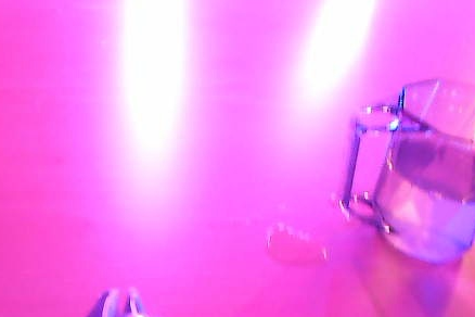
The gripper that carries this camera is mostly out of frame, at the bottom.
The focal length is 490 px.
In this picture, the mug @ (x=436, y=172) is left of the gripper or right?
right
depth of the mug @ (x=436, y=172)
~29.7 cm
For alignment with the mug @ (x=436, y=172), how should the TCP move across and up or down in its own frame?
16.8 cm to the right, 9.5 cm down
